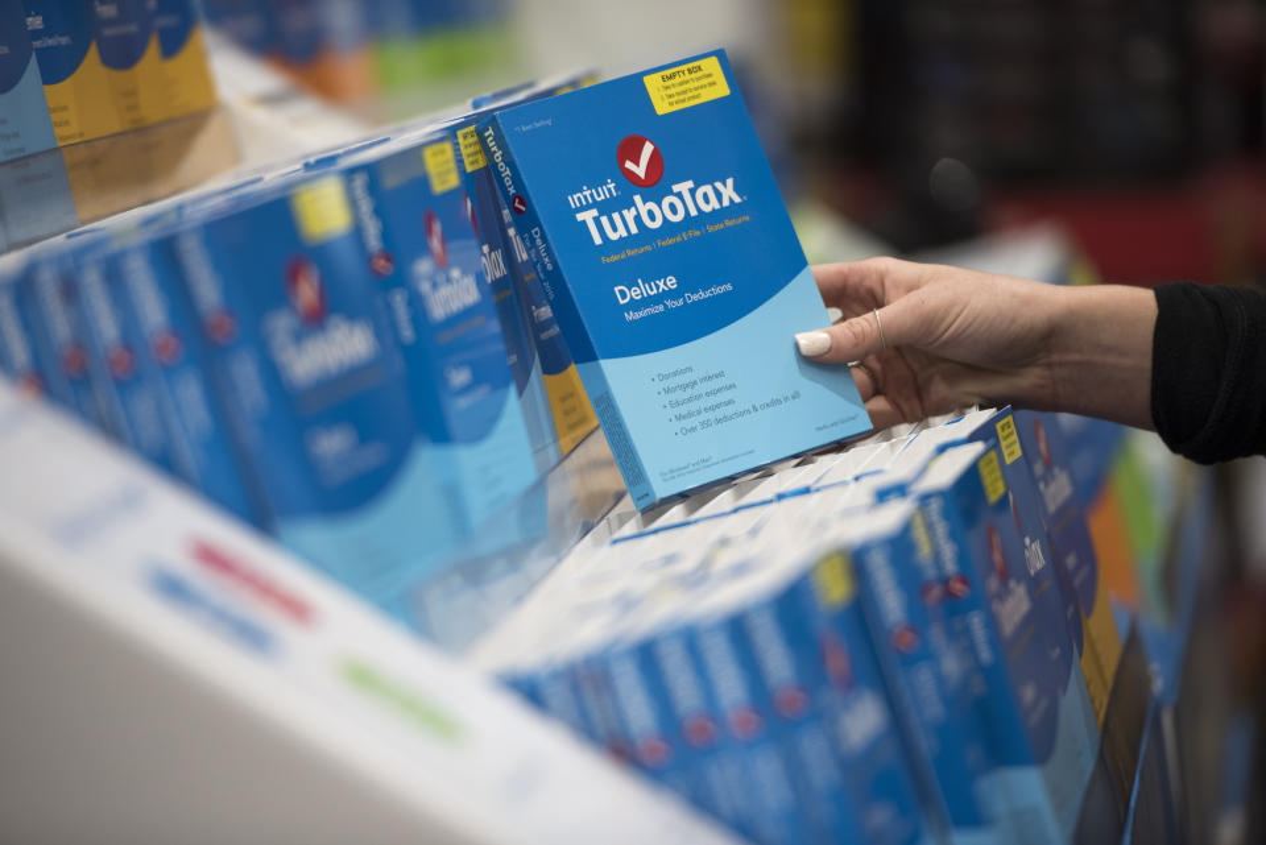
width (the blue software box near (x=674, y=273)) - 4.6 inches
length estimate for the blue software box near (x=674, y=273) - 7.5 inches
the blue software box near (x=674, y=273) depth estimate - 34.0 inches
